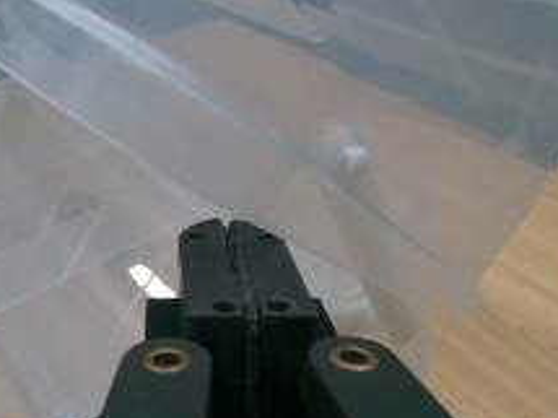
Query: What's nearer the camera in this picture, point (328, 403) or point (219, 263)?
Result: Point (328, 403)
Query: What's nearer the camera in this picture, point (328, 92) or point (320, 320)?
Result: Point (320, 320)
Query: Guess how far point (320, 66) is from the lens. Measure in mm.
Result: 111 mm
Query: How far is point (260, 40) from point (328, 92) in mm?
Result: 20 mm
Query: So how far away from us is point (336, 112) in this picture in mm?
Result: 118 mm
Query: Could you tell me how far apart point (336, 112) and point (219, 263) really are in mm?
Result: 42 mm
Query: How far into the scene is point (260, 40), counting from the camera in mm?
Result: 100 mm
